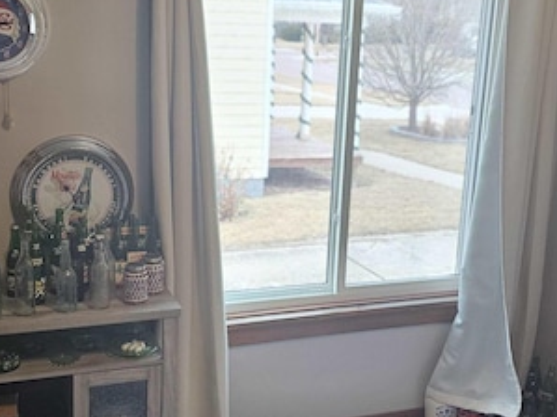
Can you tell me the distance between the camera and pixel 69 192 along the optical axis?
2.84 m

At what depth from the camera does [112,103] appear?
9.35 feet

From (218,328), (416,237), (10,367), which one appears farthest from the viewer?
(416,237)

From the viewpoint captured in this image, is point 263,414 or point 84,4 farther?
point 263,414

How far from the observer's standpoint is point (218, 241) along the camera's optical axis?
2.90 metres

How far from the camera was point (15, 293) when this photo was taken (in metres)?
2.65

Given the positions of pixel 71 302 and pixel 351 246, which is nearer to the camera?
pixel 71 302

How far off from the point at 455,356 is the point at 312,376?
24.5 inches

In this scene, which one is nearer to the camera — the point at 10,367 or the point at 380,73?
the point at 10,367

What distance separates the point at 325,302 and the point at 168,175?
0.95 metres

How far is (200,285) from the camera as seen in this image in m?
2.97

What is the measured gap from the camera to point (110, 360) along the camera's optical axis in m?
2.63

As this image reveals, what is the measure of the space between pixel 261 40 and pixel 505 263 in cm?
137

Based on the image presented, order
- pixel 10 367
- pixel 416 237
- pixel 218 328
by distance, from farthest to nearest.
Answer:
pixel 416 237
pixel 218 328
pixel 10 367

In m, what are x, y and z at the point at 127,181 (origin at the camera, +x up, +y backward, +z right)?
(0.10, -2.90, -0.54)

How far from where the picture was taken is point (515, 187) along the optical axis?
3.37 metres

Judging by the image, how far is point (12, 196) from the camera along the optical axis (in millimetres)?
2781

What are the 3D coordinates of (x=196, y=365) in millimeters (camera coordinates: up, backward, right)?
(-587, -3035, -306)

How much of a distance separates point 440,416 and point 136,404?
1.41 m

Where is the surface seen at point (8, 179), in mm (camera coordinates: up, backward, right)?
(98, -2772, -919)

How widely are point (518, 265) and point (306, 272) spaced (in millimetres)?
912

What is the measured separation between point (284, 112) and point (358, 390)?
3.99 feet

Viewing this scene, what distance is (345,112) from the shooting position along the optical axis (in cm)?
328
